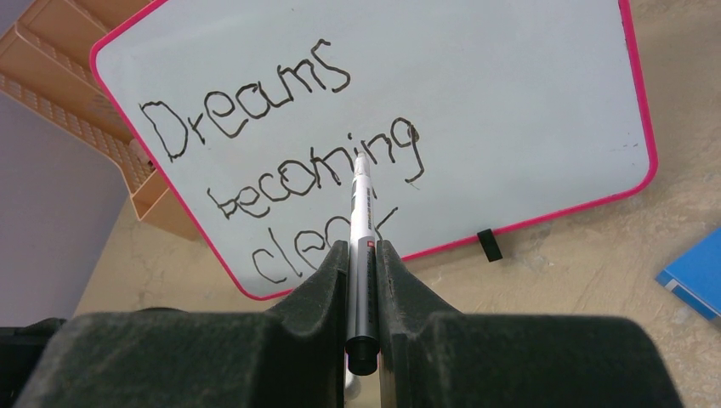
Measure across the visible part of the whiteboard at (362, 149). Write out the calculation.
Real size ≈ 44.4 cm
Endpoints: (146, 149), (654, 149)
Size in the image = 654 − 146 = 508 px
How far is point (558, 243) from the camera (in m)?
0.329
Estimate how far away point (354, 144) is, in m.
0.321
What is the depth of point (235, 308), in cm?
47.7
